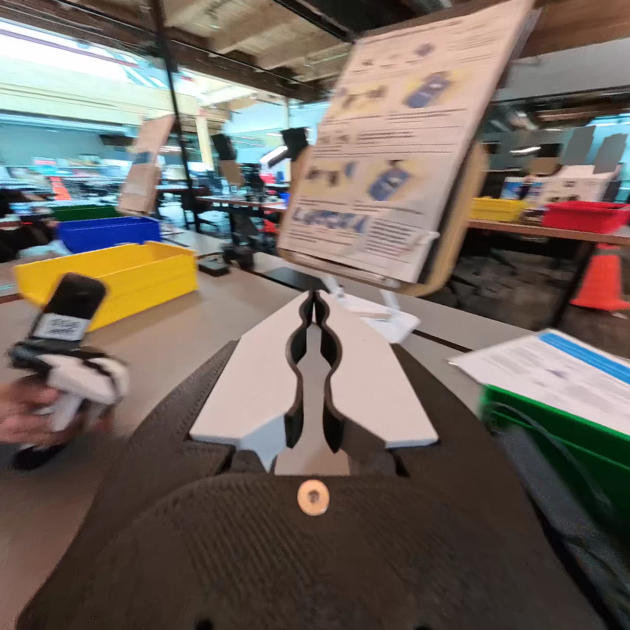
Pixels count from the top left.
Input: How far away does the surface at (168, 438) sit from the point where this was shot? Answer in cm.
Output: Roughly 6.4cm from the viewpoint.
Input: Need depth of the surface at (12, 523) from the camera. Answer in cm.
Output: It's 23.8cm away.
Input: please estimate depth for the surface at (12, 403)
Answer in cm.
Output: It's 25.6cm away.
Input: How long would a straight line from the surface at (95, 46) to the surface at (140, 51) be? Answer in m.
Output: Around 0.672m.
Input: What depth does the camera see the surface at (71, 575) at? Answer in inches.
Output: 1.7in from the camera.
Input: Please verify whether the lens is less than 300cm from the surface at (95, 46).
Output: no
